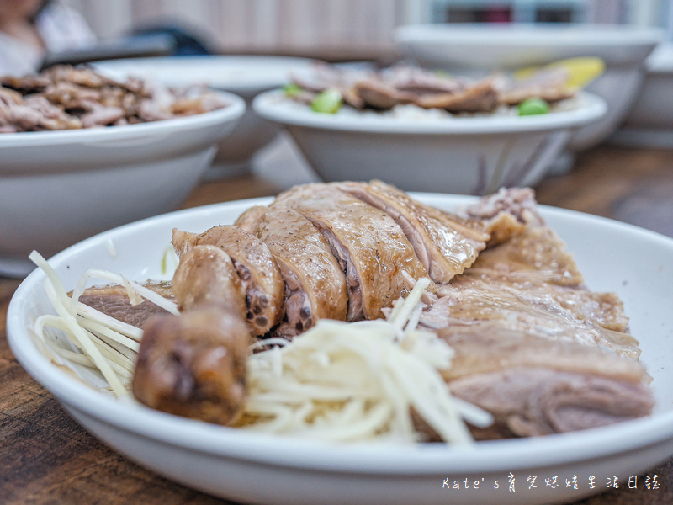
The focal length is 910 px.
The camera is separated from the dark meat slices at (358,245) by 29 cm.
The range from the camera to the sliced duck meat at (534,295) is 31 cm.
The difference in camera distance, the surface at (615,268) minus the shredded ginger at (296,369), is 8 cm.
